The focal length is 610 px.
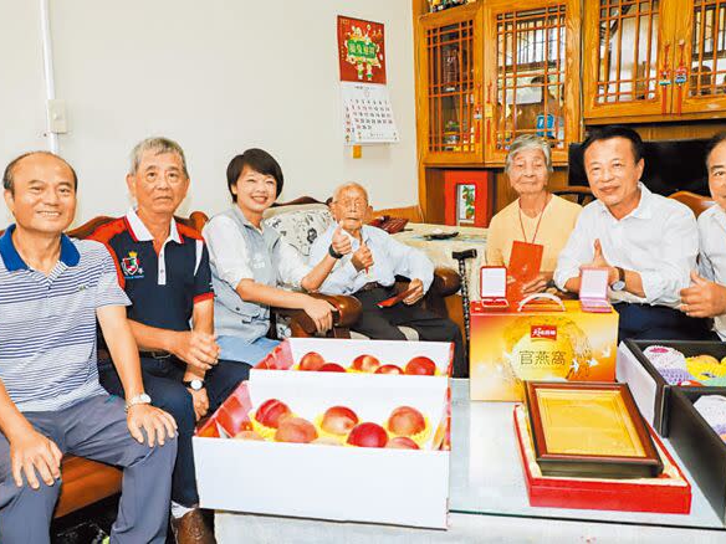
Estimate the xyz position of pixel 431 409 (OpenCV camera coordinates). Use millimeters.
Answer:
(133, 264, 1162)

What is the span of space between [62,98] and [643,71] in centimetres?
277

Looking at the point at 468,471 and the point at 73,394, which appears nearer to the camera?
the point at 468,471

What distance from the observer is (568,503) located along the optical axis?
3.10 ft

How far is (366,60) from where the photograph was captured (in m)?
3.66

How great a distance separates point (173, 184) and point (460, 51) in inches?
99.3

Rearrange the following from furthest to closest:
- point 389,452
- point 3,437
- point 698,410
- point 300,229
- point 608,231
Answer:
point 300,229, point 608,231, point 3,437, point 698,410, point 389,452

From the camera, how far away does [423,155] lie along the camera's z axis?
4.12 metres

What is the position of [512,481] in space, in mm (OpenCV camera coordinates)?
(258, 361, 1040)

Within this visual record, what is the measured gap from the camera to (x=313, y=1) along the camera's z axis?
131 inches

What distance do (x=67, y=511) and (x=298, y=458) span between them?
0.84 meters

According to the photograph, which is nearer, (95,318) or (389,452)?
(389,452)

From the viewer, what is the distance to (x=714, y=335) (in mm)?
1956

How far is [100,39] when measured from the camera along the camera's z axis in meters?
2.44

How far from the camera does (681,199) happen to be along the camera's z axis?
7.74 feet

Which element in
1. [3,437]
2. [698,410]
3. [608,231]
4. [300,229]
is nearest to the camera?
[698,410]

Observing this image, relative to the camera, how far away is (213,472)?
0.97 metres

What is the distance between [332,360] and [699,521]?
832mm

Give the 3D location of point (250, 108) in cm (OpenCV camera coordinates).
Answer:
(-57, -83, 307)

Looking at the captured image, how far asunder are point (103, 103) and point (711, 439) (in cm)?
241

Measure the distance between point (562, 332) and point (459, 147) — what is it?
285 centimetres

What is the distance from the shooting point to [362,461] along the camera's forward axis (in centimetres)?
90

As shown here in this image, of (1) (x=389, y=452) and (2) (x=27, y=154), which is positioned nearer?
(1) (x=389, y=452)
